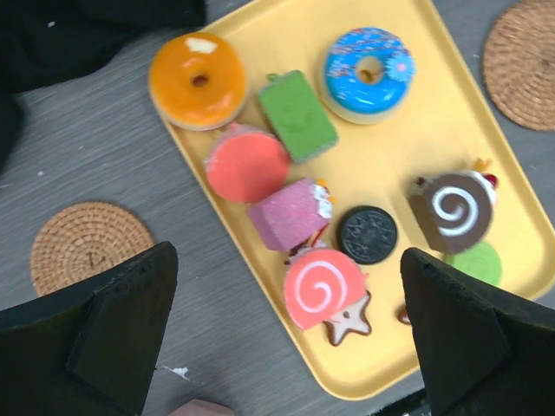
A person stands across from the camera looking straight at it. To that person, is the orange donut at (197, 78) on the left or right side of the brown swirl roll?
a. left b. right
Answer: b. right
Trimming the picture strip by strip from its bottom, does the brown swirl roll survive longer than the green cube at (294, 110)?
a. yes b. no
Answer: b. no
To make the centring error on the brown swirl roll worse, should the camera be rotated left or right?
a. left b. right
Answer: a. left
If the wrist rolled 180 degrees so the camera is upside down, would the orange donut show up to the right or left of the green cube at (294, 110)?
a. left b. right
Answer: b. right
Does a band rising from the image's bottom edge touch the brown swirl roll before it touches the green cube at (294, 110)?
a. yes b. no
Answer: a. yes
